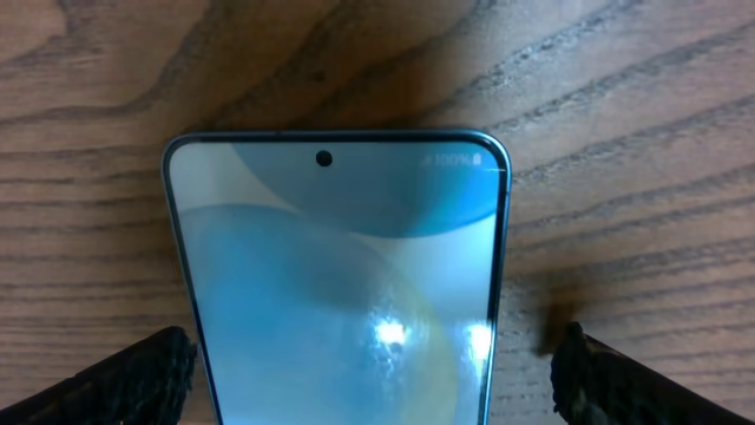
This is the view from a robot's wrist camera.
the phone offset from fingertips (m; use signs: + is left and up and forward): 0.008, 0.016, 0.005
